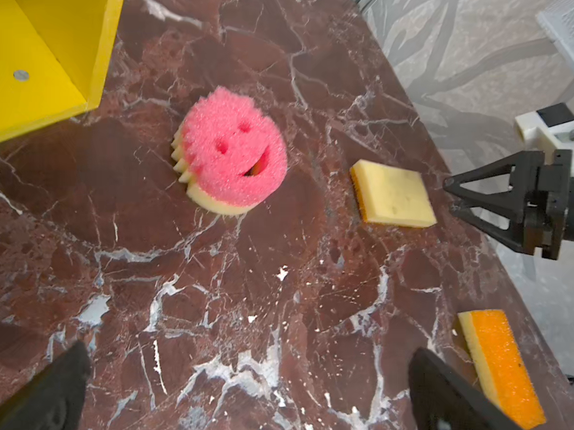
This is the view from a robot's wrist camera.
[request] If a robot mixed up left and right and fetched what it thought was the left one of the pink smiley sponge at pixel 230,154 and the orange-faced sponge at pixel 494,351 in this image, which would it bring, the orange-faced sponge at pixel 494,351 or the pink smiley sponge at pixel 230,154?
[reply] the orange-faced sponge
[request] If the picture were reflected across its vertical centre line, is the orange-faced sponge at pixel 494,351 then to the left or right of the pink smiley sponge at pixel 230,154?
[reply] left
[request] Which side should I shove the yellow sponge at pixel 390,189 from, left or right, so it slides out of the frame across the more distant side edge?
[reply] right
[request] Cropping away the lower part of the picture bit by bit, which of the orange-faced sponge at pixel 494,351 or the yellow sponge at pixel 390,189 is the last to remain?
[reply] the yellow sponge
